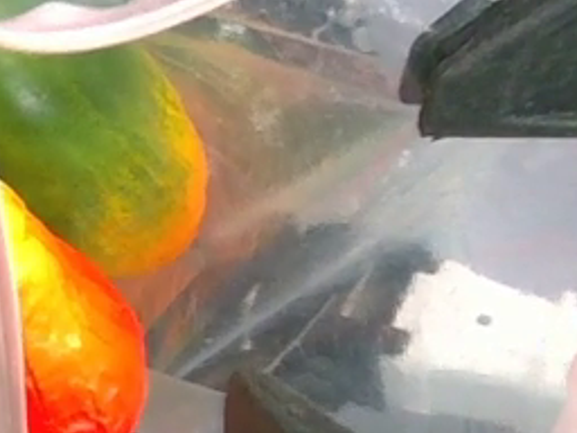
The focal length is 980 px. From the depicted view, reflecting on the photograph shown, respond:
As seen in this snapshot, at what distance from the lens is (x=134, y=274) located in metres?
0.224

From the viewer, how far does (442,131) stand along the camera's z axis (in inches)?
6.81

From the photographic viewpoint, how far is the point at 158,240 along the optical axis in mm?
221

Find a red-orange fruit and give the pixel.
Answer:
(41, 355)

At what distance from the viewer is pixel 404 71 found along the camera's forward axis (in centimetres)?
17.6

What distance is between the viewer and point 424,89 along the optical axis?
0.173m
